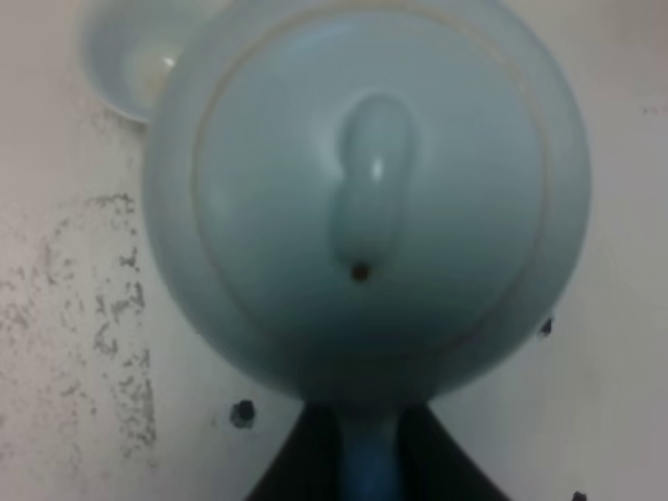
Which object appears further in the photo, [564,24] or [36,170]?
[564,24]

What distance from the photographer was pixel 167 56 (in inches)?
10.13

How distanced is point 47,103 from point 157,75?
4.3cm

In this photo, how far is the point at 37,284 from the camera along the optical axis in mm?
240

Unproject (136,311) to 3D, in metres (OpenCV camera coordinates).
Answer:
(-0.077, 0.022, 0.248)

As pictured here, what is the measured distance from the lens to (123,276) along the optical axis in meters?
0.248

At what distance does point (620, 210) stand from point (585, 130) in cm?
4.7

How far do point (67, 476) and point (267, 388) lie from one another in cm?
8.2

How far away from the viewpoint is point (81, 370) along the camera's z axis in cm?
24.2

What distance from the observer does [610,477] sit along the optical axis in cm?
30.9

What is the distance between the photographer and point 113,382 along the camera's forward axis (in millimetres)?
245

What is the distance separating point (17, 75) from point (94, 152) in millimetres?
41

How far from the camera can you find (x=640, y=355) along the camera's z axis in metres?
0.321

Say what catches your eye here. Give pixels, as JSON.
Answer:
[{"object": "teapot", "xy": [364, 198]}]

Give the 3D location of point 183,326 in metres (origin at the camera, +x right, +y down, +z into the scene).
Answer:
(-0.060, 0.029, 0.252)

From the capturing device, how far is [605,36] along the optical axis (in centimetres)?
33.3

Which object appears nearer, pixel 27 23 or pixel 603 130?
pixel 27 23
